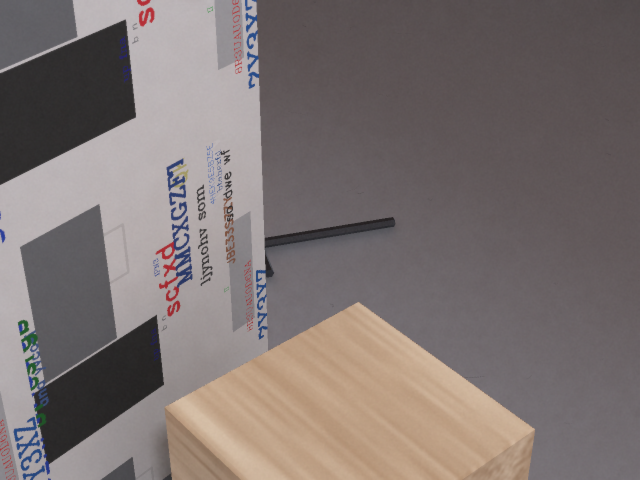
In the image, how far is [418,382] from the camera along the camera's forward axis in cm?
26.4

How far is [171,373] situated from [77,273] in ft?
0.17

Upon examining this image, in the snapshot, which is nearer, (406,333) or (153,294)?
(153,294)

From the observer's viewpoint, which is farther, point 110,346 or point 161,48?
point 110,346

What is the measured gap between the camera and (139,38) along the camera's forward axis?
0.24 m

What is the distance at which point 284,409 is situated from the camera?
10.13 inches

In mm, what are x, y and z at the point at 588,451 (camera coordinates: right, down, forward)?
(73, 58, 325)

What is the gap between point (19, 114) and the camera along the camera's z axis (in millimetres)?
229

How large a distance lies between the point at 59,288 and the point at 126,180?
0.03 metres

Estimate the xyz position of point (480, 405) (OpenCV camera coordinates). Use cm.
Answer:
(3.5, 3.6, 25.8)

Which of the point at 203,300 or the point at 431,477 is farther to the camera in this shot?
the point at 203,300

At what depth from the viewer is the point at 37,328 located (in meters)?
0.26

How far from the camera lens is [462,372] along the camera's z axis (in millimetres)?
351

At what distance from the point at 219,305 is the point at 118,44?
85 mm

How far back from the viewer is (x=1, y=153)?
0.753 ft

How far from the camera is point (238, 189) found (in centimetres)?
29.1

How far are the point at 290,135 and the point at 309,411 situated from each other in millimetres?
218

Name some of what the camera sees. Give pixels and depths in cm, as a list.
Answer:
- hex key (323, 234): 40.4 cm
